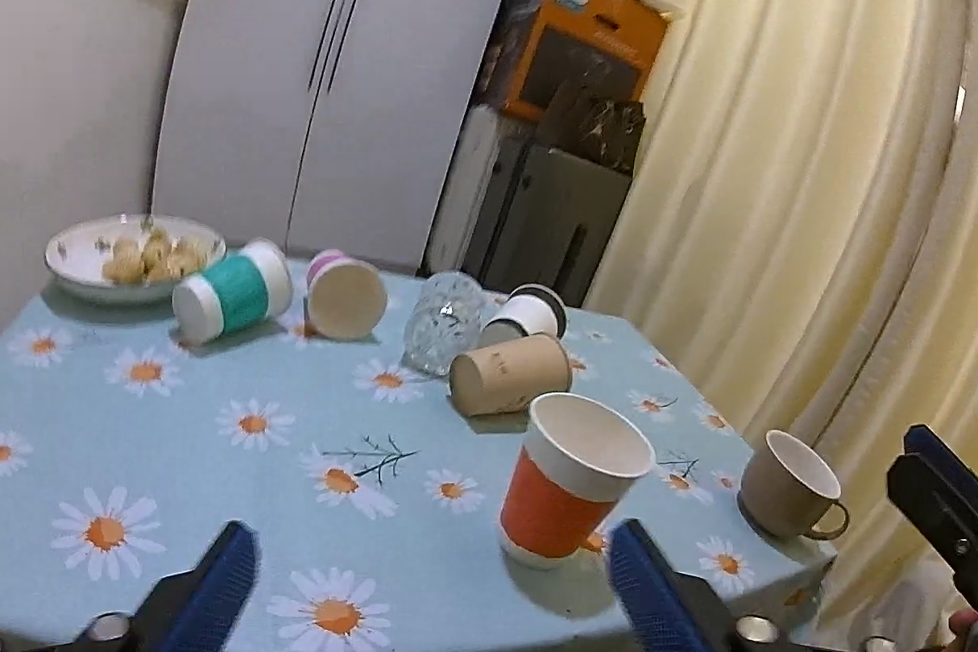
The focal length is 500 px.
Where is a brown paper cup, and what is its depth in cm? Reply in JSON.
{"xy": [511, 376], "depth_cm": 39.6}
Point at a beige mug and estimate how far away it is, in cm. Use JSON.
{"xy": [790, 485], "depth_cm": 35.2}
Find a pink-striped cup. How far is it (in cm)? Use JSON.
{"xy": [346, 296], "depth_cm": 44.5}
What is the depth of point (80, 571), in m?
0.195
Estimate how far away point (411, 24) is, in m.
1.294
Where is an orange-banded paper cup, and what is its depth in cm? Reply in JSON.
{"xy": [575, 481], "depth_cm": 24.9}
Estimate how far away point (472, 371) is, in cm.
39.5
